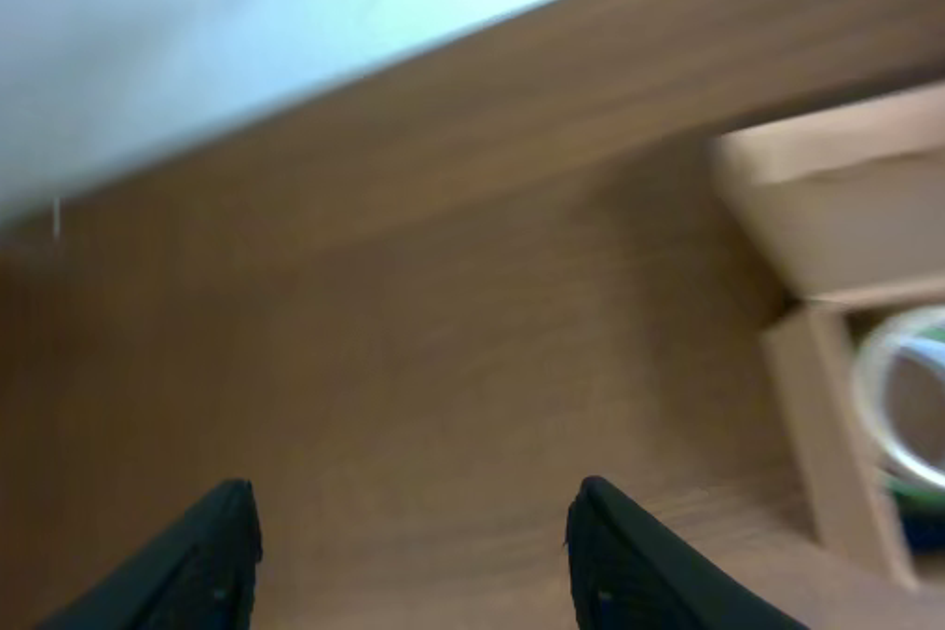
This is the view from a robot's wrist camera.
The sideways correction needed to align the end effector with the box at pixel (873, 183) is 11.2 inches to the right.
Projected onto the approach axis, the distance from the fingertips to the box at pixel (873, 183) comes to 12.0 inches.
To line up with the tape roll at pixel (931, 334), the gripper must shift right.
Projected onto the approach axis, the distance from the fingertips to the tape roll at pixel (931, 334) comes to 8.0 inches.
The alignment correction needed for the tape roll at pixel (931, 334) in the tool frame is 10.5 inches to the right and 3.3 inches down.
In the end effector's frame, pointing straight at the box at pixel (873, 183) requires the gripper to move down.
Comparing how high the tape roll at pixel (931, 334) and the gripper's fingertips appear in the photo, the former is higher.
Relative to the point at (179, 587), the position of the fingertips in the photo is higher.
